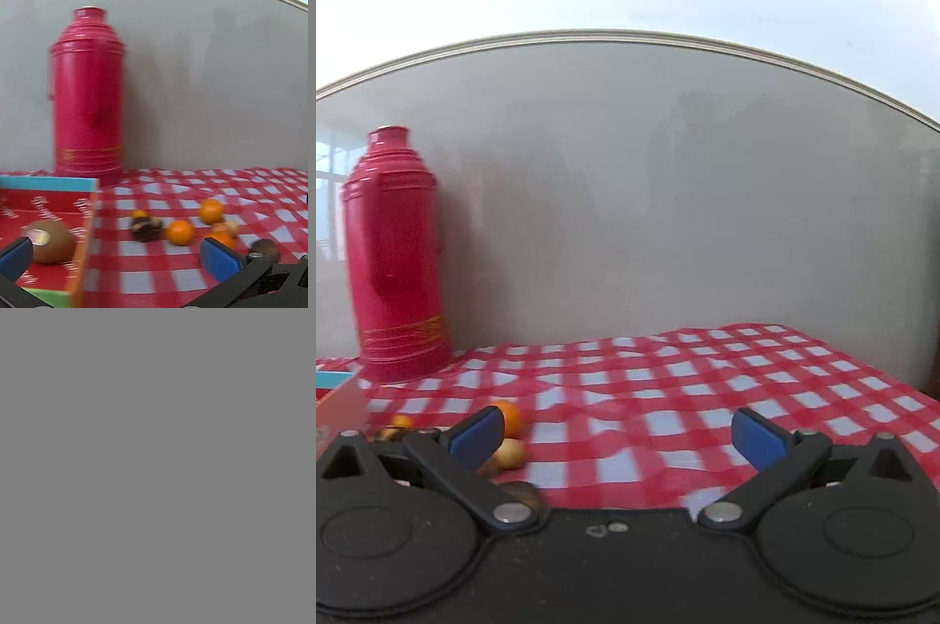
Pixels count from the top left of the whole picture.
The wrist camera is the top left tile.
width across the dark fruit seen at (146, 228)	39 millimeters.
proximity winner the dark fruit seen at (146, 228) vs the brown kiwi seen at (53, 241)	The brown kiwi.
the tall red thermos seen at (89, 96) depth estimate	432 millimeters.
